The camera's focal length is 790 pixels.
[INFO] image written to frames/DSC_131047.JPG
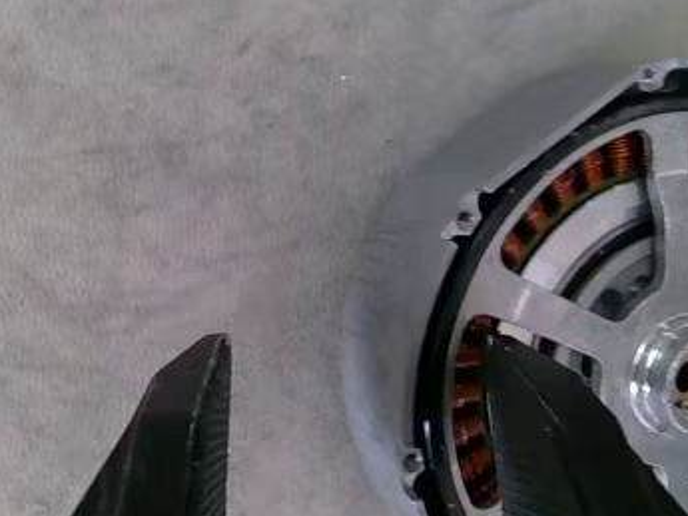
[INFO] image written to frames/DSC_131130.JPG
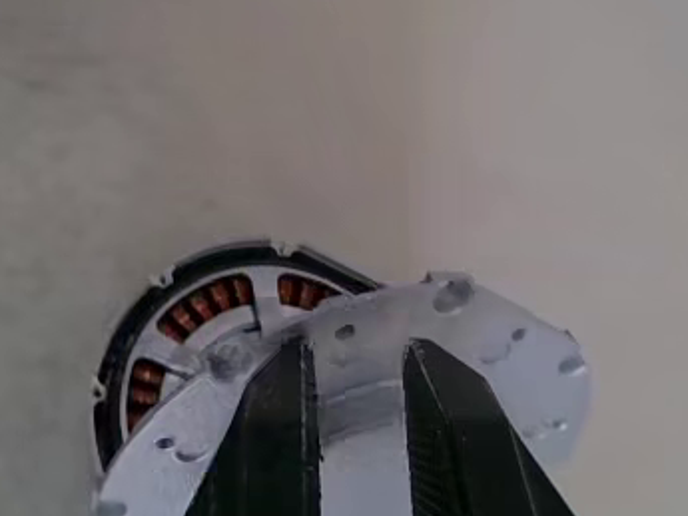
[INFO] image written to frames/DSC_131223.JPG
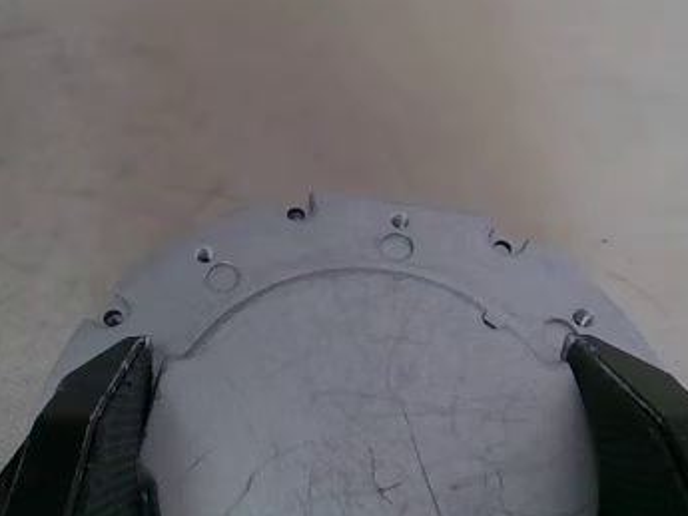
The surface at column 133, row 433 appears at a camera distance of 3.5 inches.
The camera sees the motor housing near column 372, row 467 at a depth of 3.6 inches.
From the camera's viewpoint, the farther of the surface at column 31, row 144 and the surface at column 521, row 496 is the surface at column 31, row 144.
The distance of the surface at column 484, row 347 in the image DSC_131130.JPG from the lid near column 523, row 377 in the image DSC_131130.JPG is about 0.4 inches.
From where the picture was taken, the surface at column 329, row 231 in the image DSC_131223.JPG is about 4.4 inches away.
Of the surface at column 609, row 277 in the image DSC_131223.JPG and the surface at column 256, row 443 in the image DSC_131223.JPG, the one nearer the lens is the surface at column 256, row 443 in the image DSC_131223.JPG.
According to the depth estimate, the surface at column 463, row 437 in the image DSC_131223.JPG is 3.7 inches from the camera.
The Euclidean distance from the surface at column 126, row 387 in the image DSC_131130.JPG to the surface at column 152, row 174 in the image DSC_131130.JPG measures 2.6 inches.
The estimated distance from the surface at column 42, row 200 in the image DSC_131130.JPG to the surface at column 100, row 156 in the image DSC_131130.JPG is 0.9 inches.
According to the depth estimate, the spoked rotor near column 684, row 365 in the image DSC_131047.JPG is 4.8 inches from the camera.
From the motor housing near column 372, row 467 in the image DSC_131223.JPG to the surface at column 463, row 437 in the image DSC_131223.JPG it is 0.5 inches.
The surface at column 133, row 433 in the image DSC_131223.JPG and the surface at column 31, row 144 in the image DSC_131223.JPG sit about 2.8 inches from each other.
